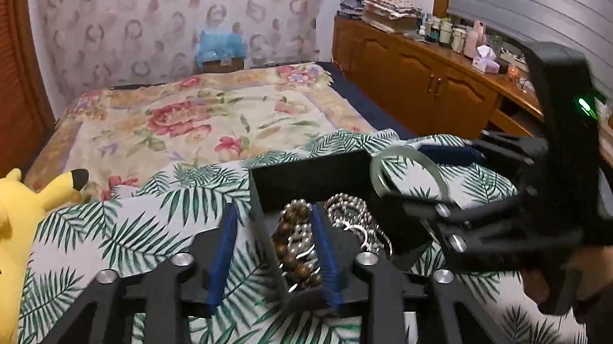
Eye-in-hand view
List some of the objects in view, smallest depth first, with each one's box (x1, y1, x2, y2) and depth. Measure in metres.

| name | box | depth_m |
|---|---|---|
| black box | [249, 151, 432, 311] | 0.265 |
| floral bedspread | [25, 63, 374, 200] | 0.871 |
| tissue box | [473, 56, 500, 74] | 0.940 |
| wooden cabinet | [433, 68, 497, 138] | 1.066 |
| pink bottle | [463, 29, 478, 59] | 1.093 |
| cardboard box | [362, 7, 418, 33] | 1.518 |
| cardboard box | [199, 58, 244, 73] | 1.787 |
| blue plastic bag | [195, 32, 247, 68] | 1.815 |

